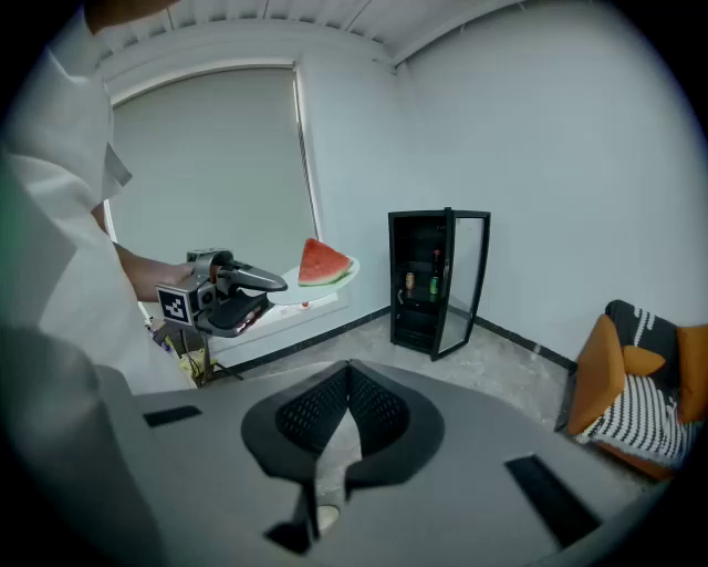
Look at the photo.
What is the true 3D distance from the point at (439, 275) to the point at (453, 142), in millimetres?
1109
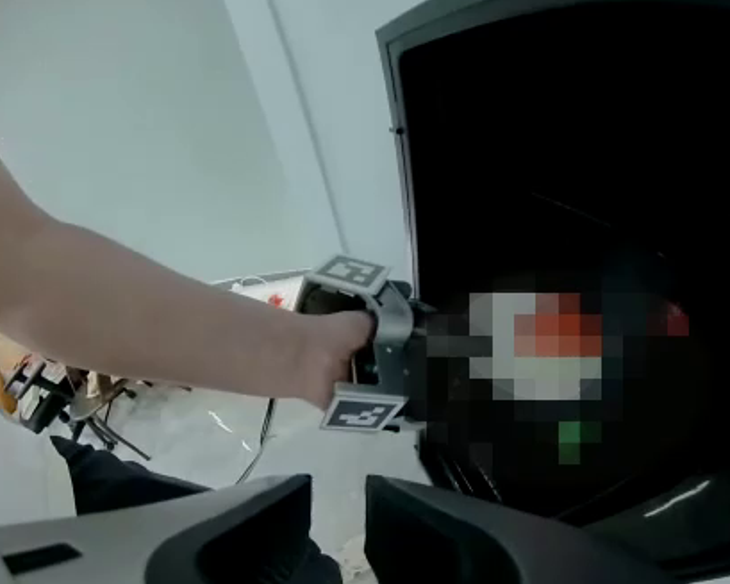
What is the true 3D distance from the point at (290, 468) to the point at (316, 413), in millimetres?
258
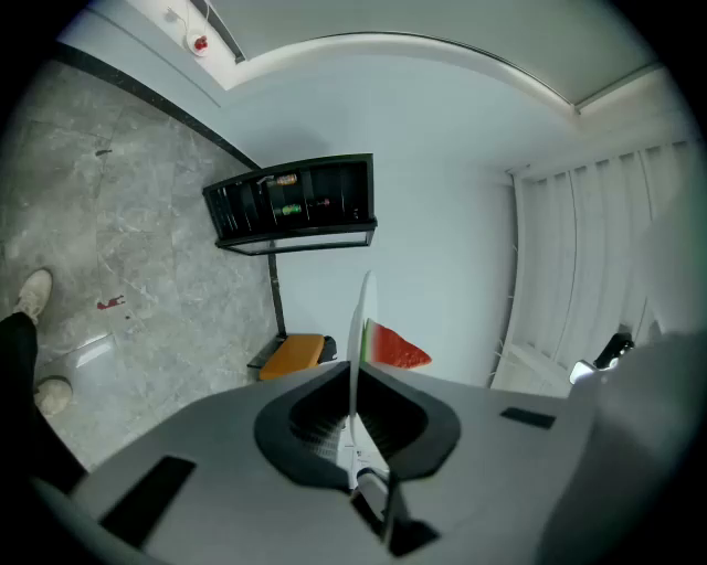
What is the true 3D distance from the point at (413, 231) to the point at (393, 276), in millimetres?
446
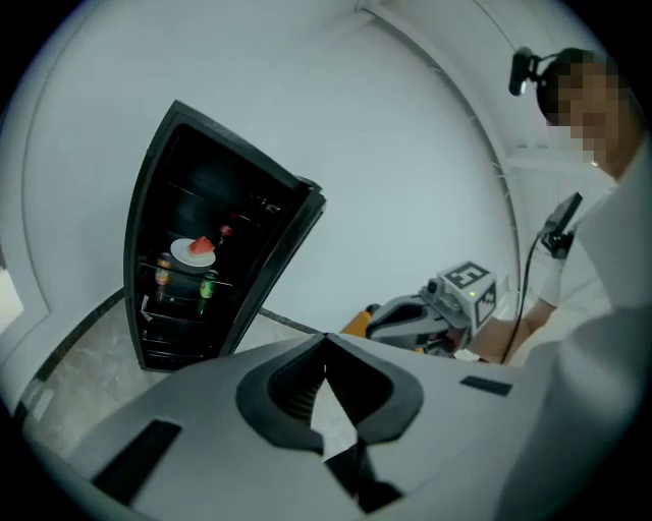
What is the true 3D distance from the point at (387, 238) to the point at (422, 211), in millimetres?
348
